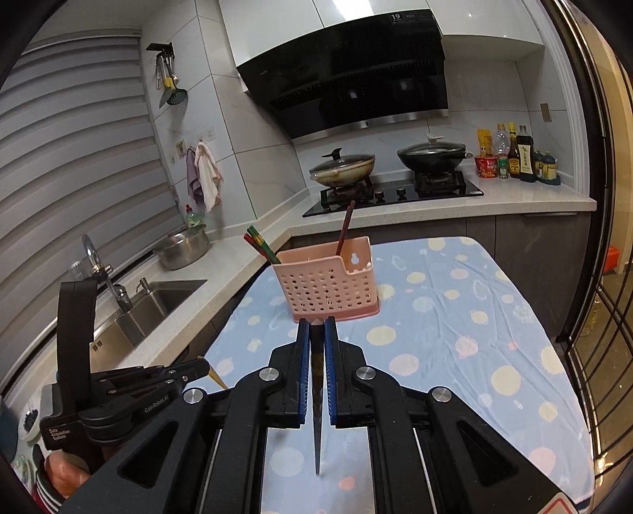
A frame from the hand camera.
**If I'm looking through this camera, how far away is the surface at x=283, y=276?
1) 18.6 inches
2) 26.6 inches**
1

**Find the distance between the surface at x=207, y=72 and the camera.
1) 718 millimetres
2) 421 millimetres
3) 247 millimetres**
1

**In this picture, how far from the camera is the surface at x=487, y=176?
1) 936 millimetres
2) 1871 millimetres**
1

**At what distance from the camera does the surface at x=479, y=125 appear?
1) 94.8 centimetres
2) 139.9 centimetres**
1

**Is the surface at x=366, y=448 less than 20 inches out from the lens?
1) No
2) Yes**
2

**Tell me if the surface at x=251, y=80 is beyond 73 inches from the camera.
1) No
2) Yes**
1

